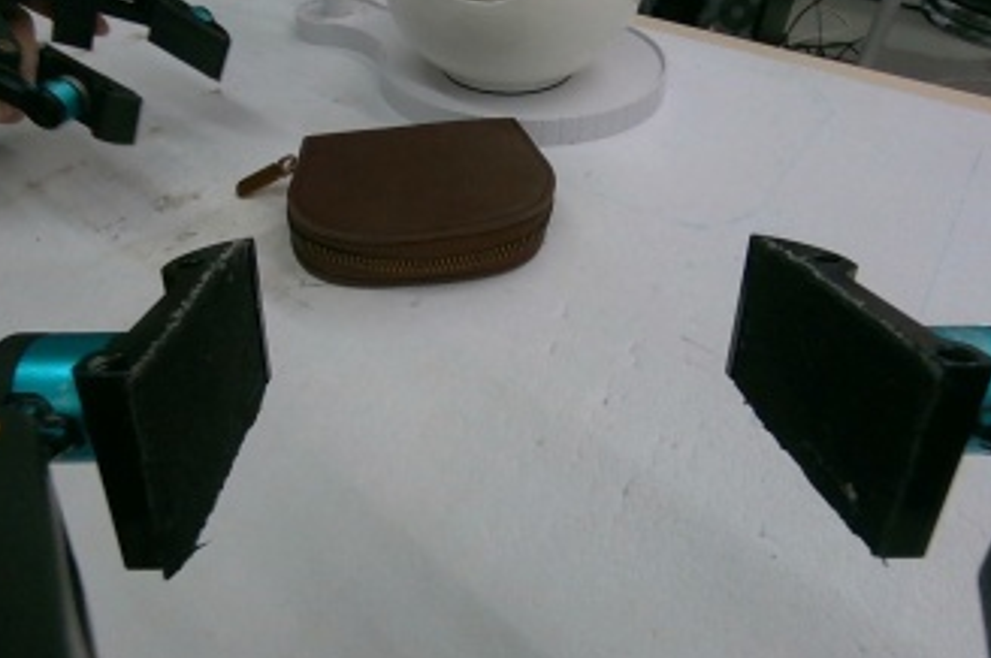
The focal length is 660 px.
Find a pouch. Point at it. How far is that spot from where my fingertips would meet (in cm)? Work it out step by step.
Where the fingertips would meet: at (498, 351), depth ≈ 11.2 cm
Pouch: at (418, 200), depth ≈ 25.0 cm
Ahead = object depth - fingertip depth = 25.0 - 11.2 = 13.8 cm
Right of the fingertips ≈ -1.9 cm
Down from the fingertips ≈ -4.9 cm
Distance = √(ahead² + right² + down²) = √(13.8² + (-1.9)² + (-4.9)²) = 14.8 cm
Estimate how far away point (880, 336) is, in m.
0.078
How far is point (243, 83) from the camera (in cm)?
39.6
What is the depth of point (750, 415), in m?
0.208
